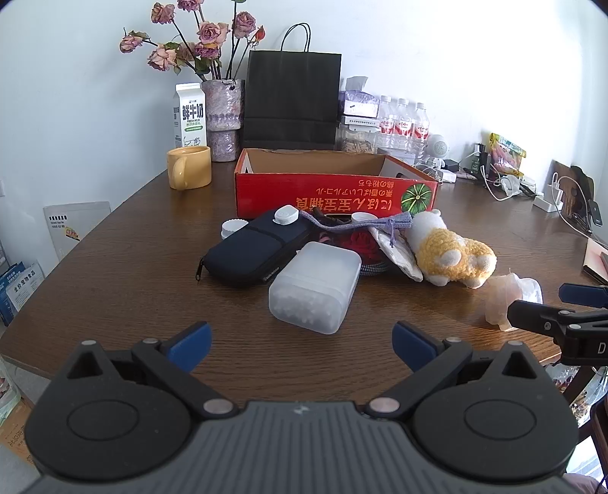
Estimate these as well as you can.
### Point to a red cardboard box, then give the depth in cm.
334,194, 41.7 centimeters

### Where in the image can you see a black zip case?
251,251

### Of pixel 148,367 and the yellow-and-white plush toy, which has the smaller depth? Reply in plain English.
Pixel 148,367, I think.

### How much is the distance from the yellow mug at pixel 190,171 to pixel 294,73 in cm? Reply in plain English.
They're about 40.4 centimeters apart.

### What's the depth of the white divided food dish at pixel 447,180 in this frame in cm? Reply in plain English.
The camera can't see the white divided food dish from here.

